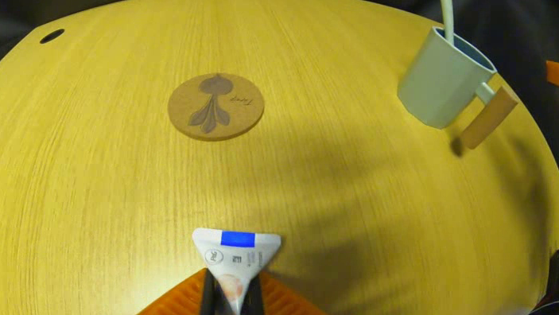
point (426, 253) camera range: 16.2cm
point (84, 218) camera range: 13.3cm
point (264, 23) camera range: 32.4cm
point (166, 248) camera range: 13.6cm
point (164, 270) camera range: 12.8cm
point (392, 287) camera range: 14.4cm
